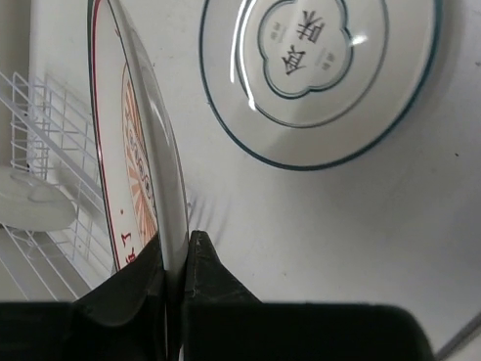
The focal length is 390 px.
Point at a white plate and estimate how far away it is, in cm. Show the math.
Position in the image: (318, 45)
Opposite edges: (200, 63), (430, 63)
Size in pixels = 430 − 200 = 230 px
Actual size ≈ 19.5 cm
Depth = focal length × actual size / size in pixels = 390 × 19.5 / 230 = 33.1 cm
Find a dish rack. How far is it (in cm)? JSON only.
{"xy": [26, 142], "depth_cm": 75.2}
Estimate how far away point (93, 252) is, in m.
0.662
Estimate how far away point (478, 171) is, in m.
0.249
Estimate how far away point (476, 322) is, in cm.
27.2
